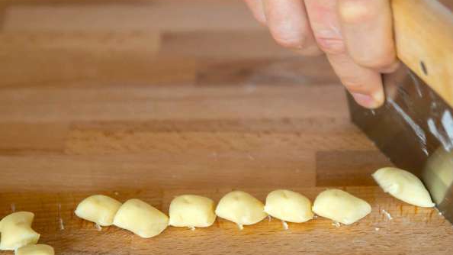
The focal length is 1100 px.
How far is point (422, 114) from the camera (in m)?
0.48
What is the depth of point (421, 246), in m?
0.49
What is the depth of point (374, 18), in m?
0.42
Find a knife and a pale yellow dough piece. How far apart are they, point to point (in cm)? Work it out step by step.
Knife: pixel (438, 109), depth ~ 45.6 cm
Pale yellow dough piece: pixel (403, 186), depth ~ 50.0 cm
Offset across the image ~ 3.4 cm
Depth offset = 50.0 - 45.6 = 4.4 cm
Straight-line distance = sqrt(offset across the image**2 + depth offset**2) = sqrt(3.4**2 + 4.4**2) = 5.6 cm
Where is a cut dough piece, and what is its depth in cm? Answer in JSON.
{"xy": [340, 206], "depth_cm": 49.5}
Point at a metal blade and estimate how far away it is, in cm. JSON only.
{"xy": [435, 152], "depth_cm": 48.2}
